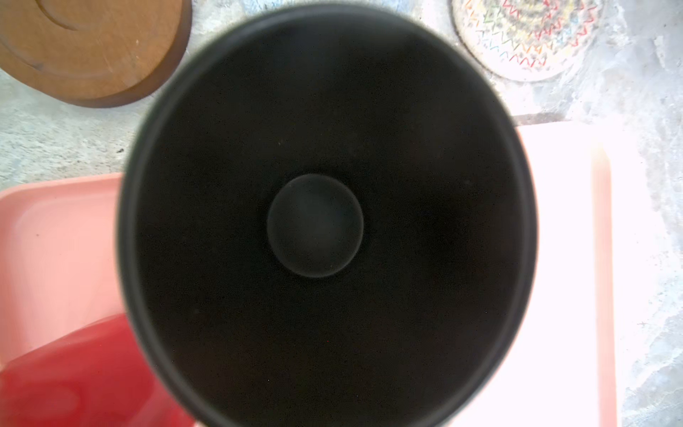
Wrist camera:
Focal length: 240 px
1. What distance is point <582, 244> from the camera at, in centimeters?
Around 17.2 cm
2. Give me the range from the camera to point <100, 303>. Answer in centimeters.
Around 14.2 cm
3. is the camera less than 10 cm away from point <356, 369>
Yes
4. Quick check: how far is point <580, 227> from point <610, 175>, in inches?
Around 1.4 in
